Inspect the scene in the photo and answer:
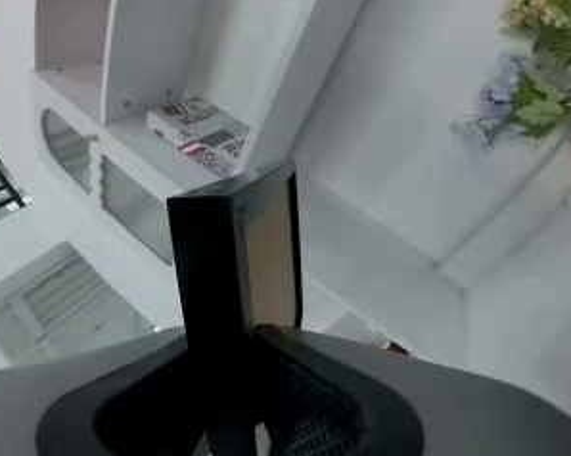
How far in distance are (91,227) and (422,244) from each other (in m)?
1.541

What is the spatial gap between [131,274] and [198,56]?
1.239 meters

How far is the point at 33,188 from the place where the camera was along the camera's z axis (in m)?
1.583

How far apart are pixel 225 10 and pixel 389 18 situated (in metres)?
0.340

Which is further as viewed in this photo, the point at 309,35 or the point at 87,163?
the point at 87,163

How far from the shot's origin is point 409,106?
19.35 inches

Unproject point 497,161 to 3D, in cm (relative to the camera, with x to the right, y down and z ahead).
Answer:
(39.7, -10.9, 47.9)

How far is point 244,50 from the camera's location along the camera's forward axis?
1.775 ft

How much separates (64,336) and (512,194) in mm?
3682

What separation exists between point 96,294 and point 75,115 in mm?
2850

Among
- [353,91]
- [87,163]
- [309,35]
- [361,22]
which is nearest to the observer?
[309,35]

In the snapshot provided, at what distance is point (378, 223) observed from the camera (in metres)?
0.648

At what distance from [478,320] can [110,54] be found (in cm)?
85.2

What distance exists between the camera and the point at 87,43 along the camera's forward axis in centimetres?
58.3

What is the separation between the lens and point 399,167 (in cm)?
56.3

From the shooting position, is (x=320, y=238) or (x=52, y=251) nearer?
(x=320, y=238)

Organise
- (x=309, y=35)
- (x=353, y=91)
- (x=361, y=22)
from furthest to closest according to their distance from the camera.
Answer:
(x=353, y=91) > (x=361, y=22) > (x=309, y=35)

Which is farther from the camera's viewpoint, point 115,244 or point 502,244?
point 115,244

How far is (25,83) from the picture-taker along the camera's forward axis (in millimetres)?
1002

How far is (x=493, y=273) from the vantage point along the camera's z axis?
55.8cm

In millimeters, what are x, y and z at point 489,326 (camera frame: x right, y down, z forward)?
(376, 190, 489)

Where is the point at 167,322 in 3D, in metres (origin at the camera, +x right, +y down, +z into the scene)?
(-0.638, 0.542, 1.522)

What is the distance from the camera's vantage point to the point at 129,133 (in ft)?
1.666
